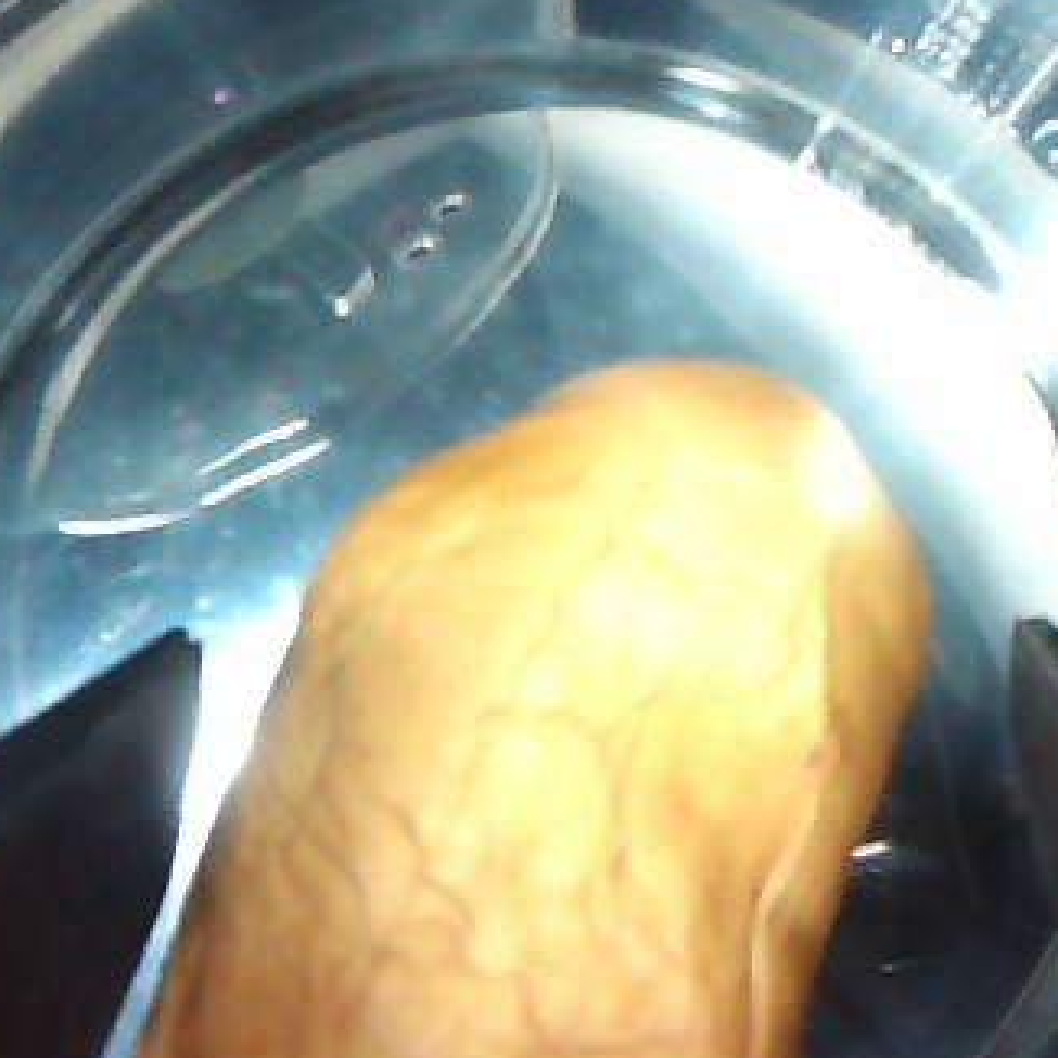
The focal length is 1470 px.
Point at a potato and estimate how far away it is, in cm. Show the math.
Position in the image: (525, 861)
Edge pixels: (279, 686), (845, 863)
Size in pixels = sqrt((845 - 279)**2 + (863 - 686)**2) = 593 px
Actual size ~ 4.2 cm
Depth = focal length * actual size / size in pixels = 1470 * 4.2 / 593 = 10.4 cm
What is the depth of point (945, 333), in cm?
16.9
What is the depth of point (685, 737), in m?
0.099
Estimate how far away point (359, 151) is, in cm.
17.6
